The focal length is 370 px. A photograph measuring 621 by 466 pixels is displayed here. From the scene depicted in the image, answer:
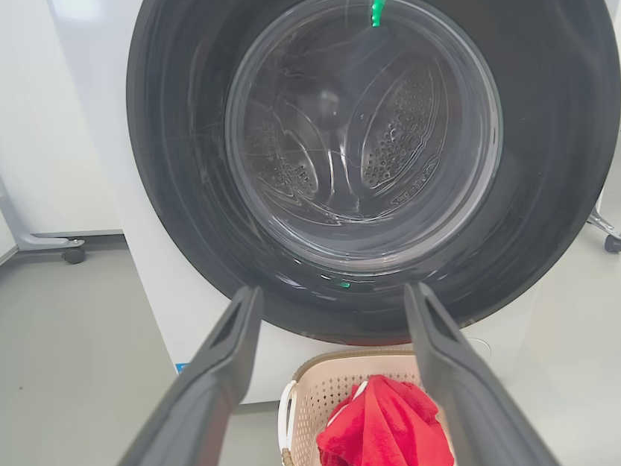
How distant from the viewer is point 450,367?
6.8 cm

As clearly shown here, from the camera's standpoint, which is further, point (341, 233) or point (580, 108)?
point (341, 233)

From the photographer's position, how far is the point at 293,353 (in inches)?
22.72

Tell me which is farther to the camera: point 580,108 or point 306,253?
point 306,253

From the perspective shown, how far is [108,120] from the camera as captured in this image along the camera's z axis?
424 mm

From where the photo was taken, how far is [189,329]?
58.6 cm

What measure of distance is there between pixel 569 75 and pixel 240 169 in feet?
1.126

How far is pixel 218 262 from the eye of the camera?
0.465m

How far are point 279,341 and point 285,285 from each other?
0.451ft

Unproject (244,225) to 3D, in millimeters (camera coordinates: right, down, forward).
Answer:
(-80, -9, 454)

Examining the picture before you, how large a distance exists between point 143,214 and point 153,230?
0.080 feet

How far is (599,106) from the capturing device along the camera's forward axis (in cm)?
30.8

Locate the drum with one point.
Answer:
(365, 133)

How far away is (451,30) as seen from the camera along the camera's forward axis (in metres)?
0.349

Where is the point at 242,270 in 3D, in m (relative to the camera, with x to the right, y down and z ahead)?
(-0.085, 0.048, 0.467)

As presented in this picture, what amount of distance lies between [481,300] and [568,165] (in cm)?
17.1

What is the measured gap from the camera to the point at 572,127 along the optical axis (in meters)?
0.323
